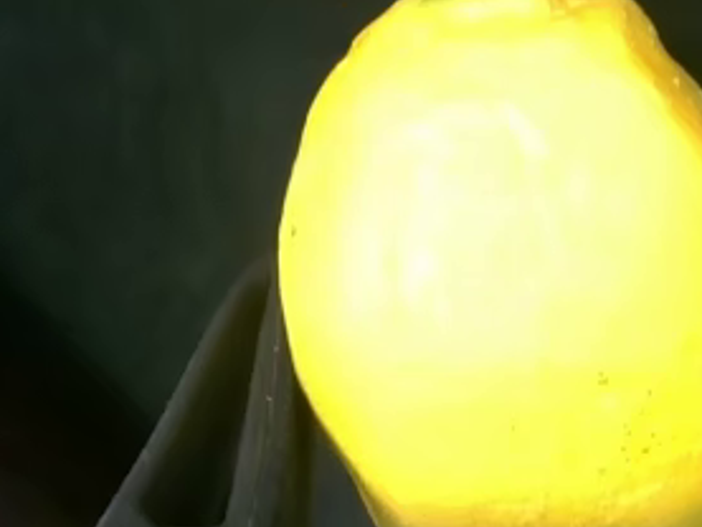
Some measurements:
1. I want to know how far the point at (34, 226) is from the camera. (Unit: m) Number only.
0.140
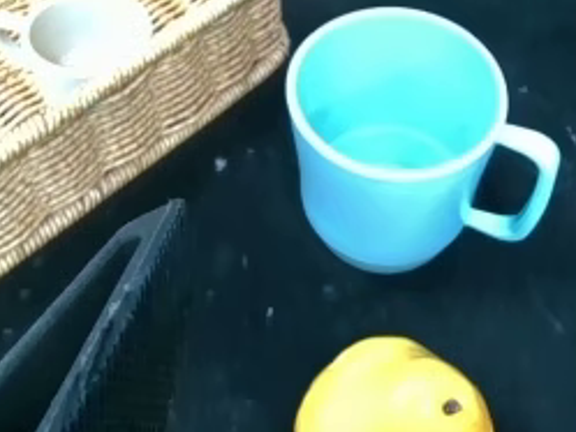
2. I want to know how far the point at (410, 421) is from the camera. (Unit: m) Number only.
0.231
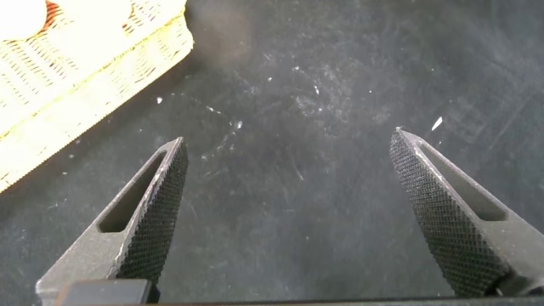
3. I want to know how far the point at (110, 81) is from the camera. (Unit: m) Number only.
0.259
